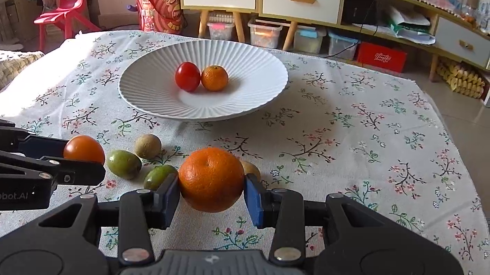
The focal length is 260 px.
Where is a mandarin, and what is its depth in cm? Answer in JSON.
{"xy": [211, 179], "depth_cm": 12.6}
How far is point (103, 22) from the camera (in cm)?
164.7
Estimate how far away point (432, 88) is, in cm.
96.3
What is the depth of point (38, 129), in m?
0.289
